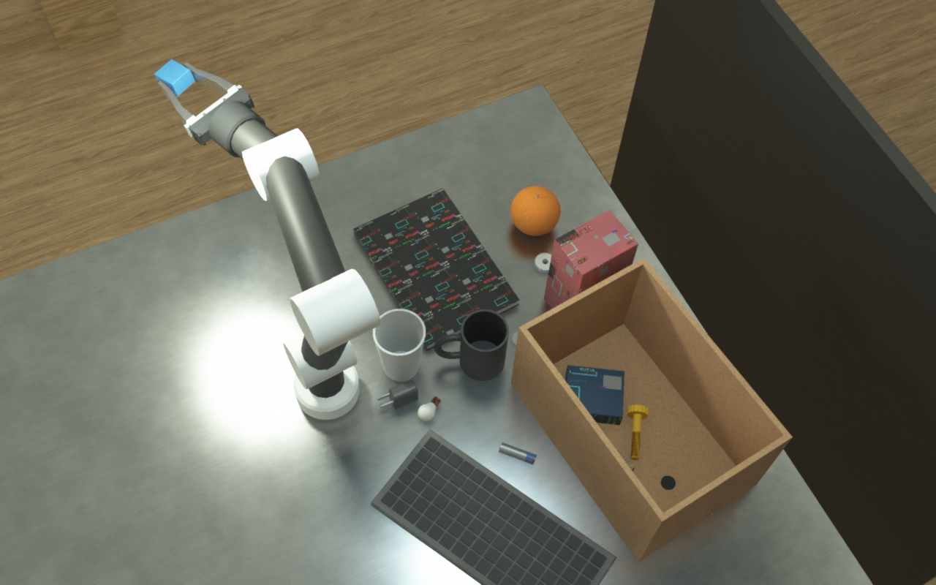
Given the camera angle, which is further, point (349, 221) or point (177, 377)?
point (349, 221)

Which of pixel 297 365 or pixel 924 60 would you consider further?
pixel 924 60

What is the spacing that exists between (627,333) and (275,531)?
0.566m

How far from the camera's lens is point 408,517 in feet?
4.638

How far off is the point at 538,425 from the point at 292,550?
370 millimetres

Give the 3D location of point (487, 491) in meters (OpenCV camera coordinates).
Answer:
(0.026, 0.263, 1.438)

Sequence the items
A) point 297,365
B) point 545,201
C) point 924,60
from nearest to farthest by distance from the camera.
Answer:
point 297,365, point 545,201, point 924,60

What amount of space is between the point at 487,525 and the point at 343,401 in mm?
256

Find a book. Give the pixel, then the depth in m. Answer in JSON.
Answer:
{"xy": [434, 265], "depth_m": 1.607}

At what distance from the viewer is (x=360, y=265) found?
162.2 centimetres

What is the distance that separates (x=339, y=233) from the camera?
64.91 inches

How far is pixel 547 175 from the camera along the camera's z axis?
5.624 ft

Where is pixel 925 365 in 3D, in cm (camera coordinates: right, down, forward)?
(62.1, 10.0, 147.5)

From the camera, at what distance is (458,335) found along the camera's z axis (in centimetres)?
147.8

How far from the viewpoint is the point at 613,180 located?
7.240ft

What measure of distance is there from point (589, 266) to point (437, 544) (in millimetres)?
413

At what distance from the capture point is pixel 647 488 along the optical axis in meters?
1.457

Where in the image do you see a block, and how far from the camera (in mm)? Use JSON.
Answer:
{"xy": [175, 77], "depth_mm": 1469}

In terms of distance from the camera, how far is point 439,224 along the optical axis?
1643mm
